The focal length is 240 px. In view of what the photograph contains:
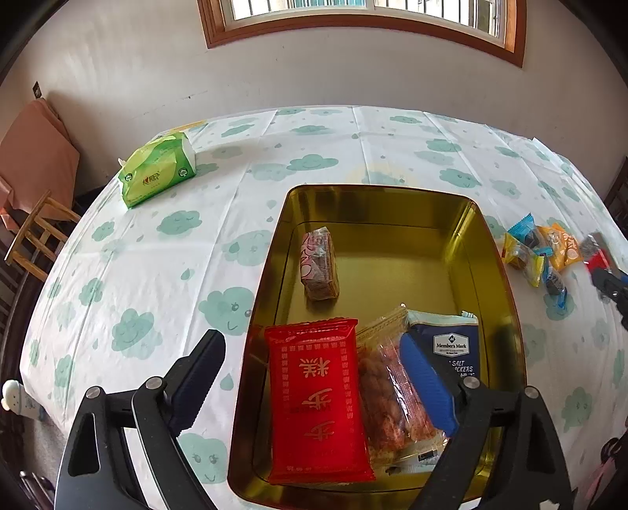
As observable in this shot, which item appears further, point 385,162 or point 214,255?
point 385,162

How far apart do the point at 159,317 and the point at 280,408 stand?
15.5 centimetres

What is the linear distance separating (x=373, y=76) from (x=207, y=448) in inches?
49.80

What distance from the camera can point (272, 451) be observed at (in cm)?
10.8

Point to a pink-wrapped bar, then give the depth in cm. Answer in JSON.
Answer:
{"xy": [319, 264], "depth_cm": 17.6}

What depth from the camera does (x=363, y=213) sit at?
0.737 ft

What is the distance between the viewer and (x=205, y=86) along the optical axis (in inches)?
35.38

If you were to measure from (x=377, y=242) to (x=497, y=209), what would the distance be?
0.617ft

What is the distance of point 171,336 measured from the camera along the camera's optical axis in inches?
7.35

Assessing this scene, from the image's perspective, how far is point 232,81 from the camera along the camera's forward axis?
2.901 ft

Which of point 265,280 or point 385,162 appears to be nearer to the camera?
point 265,280

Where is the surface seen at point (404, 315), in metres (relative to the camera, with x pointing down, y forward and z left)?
(0.033, 0.156, -0.063)

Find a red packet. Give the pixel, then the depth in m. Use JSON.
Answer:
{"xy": [316, 400], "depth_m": 0.123}

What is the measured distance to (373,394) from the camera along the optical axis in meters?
0.129

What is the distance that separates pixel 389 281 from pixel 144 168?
379 mm

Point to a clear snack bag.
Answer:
[387, 396]

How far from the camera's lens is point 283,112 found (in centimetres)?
45.5

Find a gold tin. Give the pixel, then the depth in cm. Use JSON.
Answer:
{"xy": [495, 251], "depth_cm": 15.0}

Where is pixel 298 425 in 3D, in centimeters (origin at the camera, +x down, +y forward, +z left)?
(8.9, 11.6, 0.8)

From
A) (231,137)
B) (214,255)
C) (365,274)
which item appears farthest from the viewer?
(231,137)

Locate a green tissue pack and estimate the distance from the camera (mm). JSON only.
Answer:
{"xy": [157, 169], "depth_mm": 292}

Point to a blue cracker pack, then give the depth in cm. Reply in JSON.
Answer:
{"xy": [451, 345], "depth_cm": 14.5}

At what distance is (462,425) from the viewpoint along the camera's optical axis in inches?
1.89
